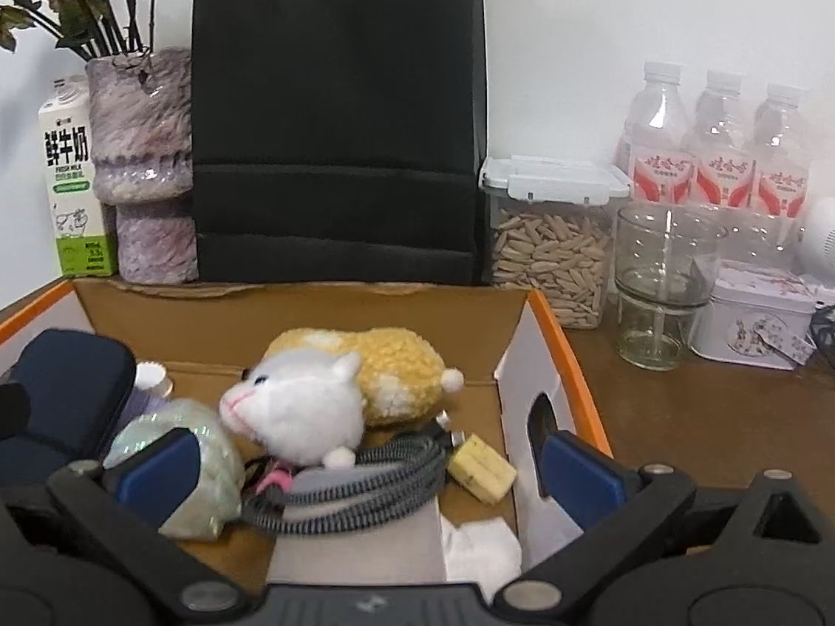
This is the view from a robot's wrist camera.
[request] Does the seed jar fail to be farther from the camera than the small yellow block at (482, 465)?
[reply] No
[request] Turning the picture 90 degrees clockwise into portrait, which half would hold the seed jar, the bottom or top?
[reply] Bottom
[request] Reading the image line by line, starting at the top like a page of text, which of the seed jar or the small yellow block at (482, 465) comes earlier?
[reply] The seed jar
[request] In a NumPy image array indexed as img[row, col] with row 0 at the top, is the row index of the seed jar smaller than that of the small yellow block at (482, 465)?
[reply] Yes
